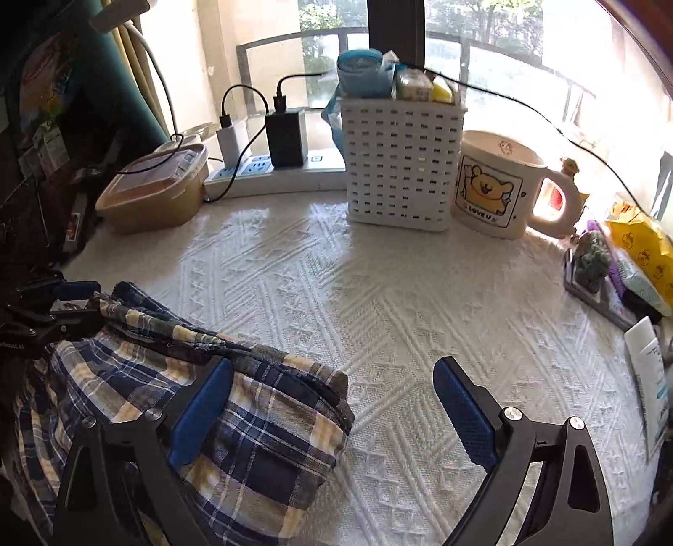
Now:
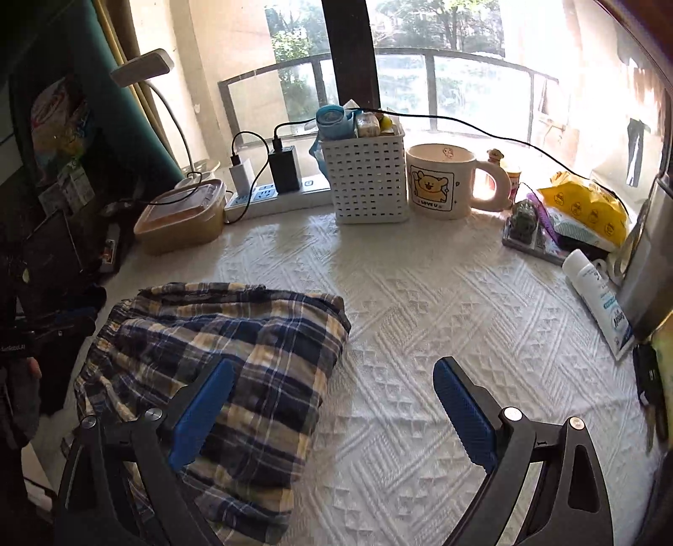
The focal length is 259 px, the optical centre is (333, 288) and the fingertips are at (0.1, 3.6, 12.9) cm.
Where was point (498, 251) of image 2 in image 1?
[560, 299]
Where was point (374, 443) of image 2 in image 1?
out of view
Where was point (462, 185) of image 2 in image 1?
[528, 197]
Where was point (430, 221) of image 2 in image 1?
[477, 236]
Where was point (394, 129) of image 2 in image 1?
[455, 98]
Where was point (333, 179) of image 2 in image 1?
[352, 156]
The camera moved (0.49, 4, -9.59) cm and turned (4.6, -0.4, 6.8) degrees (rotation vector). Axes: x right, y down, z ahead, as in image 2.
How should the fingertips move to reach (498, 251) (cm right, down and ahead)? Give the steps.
In image 1: (560, 299)
Lens distortion: too large to triangulate
Estimated depth: about 24.8 cm
Right of the camera: about 18.6 cm
Down from the camera: about -4.1 cm
From the fingertips = (right, down, depth) - fingertips = (18.6, -4.1, 24.8) - (0.1, 3.6, 12.9) = (18.5, -7.7, 11.9) cm
Between the fingers? no
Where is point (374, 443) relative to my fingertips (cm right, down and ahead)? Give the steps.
In image 1: out of view, so can't triangulate
Estimated depth: about 14.8 cm
Right of the camera: about 2.7 cm
Down from the camera: about 10.3 cm
From the fingertips = (right, down, depth) - fingertips = (2.7, 10.3, 14.8) - (0.1, 3.6, 12.9) = (2.6, 6.7, 1.9) cm
Between the fingers? no
